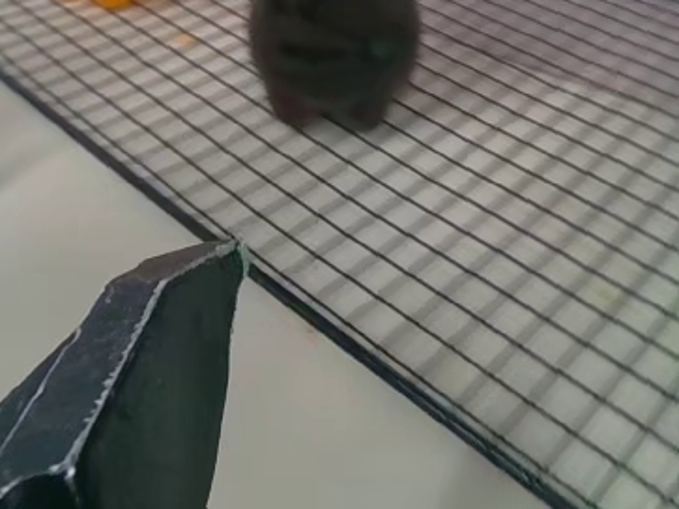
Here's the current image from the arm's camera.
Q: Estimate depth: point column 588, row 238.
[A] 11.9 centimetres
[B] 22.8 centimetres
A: [B]
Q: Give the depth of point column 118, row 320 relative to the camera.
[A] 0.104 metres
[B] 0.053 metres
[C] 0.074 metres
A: [C]
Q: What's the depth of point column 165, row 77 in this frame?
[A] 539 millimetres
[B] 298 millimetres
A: [B]
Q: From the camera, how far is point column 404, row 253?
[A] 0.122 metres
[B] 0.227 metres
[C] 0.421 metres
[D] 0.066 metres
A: [B]
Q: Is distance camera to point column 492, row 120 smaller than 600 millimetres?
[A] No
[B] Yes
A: [B]
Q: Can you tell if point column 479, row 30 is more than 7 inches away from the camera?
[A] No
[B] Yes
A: [B]
